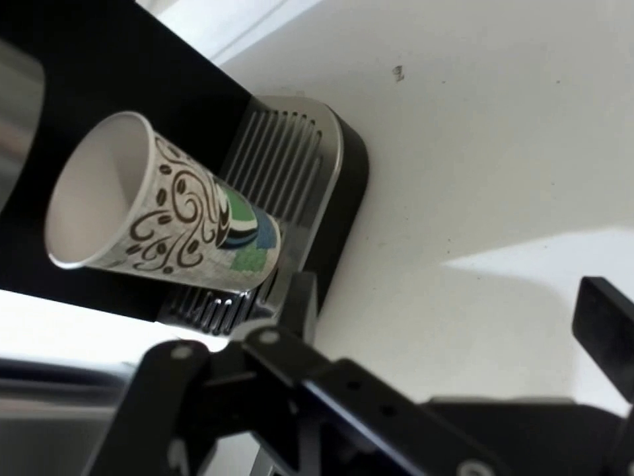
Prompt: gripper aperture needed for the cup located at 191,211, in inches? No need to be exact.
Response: Approx. 3 in

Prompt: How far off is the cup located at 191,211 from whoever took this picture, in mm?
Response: Approx. 255 mm

